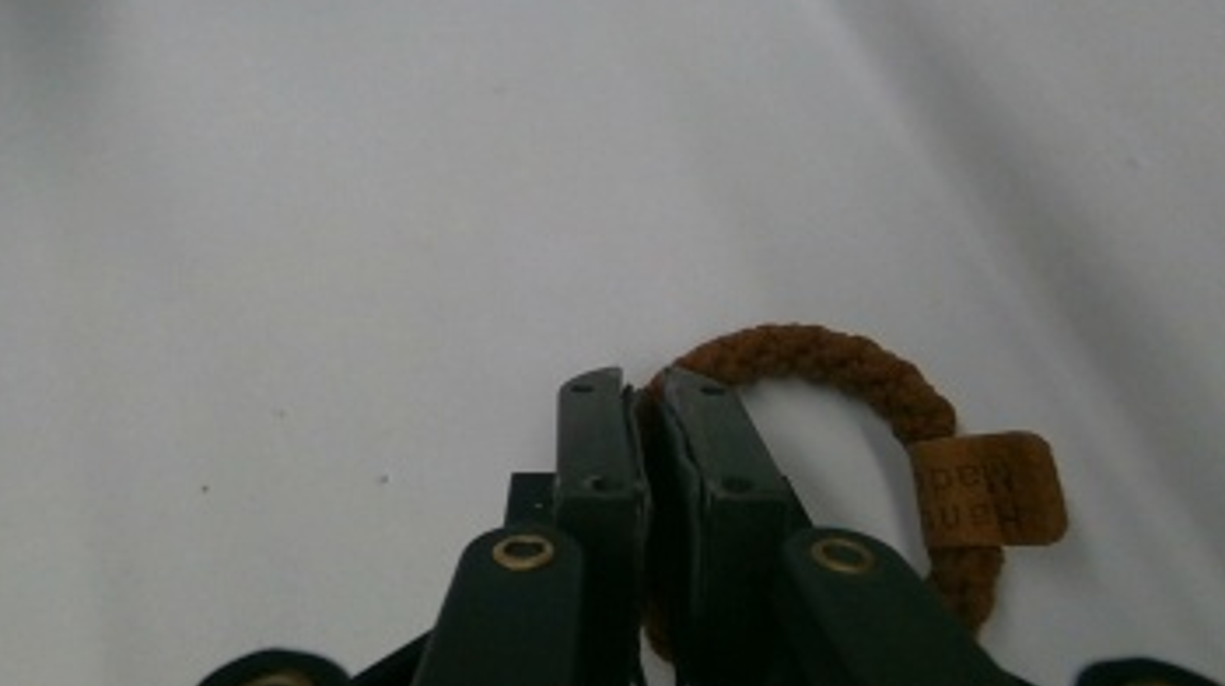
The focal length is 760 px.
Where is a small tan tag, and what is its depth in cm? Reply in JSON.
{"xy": [988, 488], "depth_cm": 9.4}
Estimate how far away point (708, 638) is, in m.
0.075
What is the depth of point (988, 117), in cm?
12.4
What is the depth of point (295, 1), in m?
0.157
